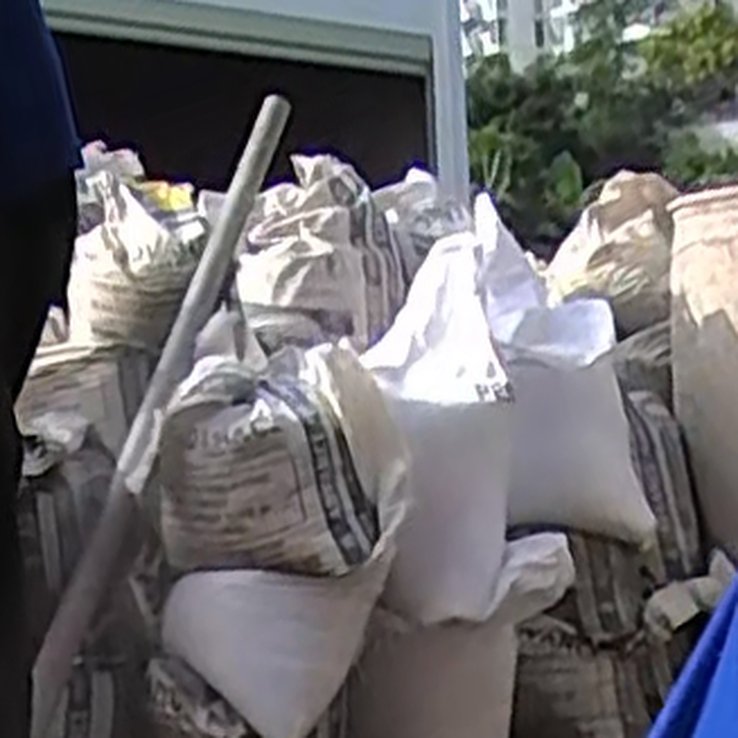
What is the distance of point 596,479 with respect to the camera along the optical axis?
222.4 cm

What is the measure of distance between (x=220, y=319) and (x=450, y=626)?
0.616 metres

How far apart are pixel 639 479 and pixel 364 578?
65.6 centimetres

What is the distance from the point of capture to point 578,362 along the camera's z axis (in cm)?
222.6

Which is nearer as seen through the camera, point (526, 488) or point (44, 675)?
point (44, 675)

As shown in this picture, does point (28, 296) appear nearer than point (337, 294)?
Yes

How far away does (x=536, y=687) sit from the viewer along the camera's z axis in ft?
7.028

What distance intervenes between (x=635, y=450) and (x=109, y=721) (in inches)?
39.37

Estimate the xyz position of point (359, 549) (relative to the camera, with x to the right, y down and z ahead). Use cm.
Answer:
(-1.3, 24.7, 185.4)

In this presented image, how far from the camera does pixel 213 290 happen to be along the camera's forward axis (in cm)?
225.4

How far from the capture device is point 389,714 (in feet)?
6.380

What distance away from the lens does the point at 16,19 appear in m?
1.169

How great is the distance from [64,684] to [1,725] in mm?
854

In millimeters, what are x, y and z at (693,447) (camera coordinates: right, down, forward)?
(591, 143, 2491)

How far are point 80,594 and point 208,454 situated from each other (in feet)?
0.920

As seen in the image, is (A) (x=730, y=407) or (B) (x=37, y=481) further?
(A) (x=730, y=407)

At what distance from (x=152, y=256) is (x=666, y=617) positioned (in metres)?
1.051

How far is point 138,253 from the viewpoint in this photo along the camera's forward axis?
230.4 centimetres

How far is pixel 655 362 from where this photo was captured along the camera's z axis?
263.2cm

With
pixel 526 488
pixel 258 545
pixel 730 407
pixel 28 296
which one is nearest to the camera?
pixel 28 296

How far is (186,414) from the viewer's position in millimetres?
1855

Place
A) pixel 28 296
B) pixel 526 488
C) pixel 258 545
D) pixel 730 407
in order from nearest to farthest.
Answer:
pixel 28 296 → pixel 258 545 → pixel 526 488 → pixel 730 407

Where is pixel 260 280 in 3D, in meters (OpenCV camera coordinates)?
(-0.174, -0.141, 2.140)
